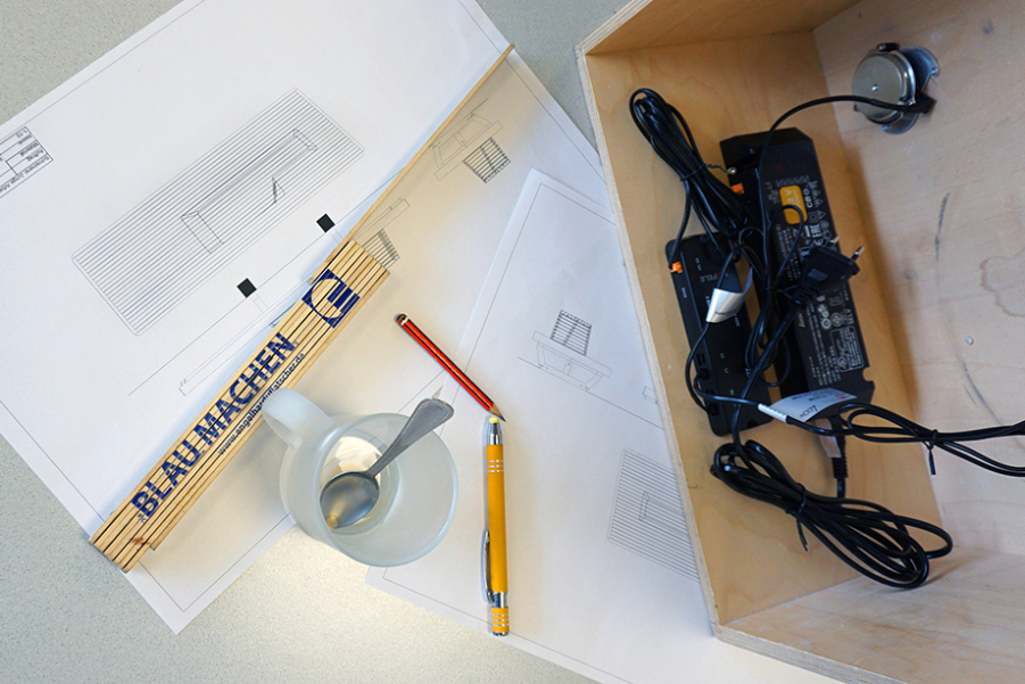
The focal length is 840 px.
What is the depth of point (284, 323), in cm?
50.5
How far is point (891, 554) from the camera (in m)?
0.539
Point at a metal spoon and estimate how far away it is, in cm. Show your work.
Pixel: (364, 483)
Edge pixels: (325, 520), (443, 402)
Span in pixels = sqrt((443 - 325)^2 + (520 - 402)^2) = 167 px
Physical span: about 9.4 cm
Depth = focal length * physical span / span in pixels = 840 * 9.4 / 167 = 47.3 cm
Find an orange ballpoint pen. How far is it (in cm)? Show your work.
Pixel: (495, 532)
Edge pixels: (493, 415), (497, 634)
Span in pixels = sqrt((497 - 493)^2 + (634 - 415)^2) = 219 px
Physical span: about 13.8 cm
Depth = focal length * physical span / span in pixels = 840 * 13.8 / 219 = 52.9 cm
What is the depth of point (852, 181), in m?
0.615
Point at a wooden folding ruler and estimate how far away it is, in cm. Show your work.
Pixel: (249, 392)
Edge pixels: (113, 560), (509, 50)
Span in pixels = sqrt((509 - 113)^2 + (560 - 50)^2) = 646 px
Physical span: about 37.9 cm
Depth = focal length * physical span / span in pixels = 840 * 37.9 / 646 = 49.3 cm
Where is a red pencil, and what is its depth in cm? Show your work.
Pixel: (447, 364)
Edge pixels: (397, 315), (504, 419)
Span in pixels = sqrt((504 - 397)^2 + (419 - 315)^2) = 149 px
Physical span: about 9.5 cm
Depth = focal length * physical span / span in pixels = 840 * 9.5 / 149 = 53.6 cm
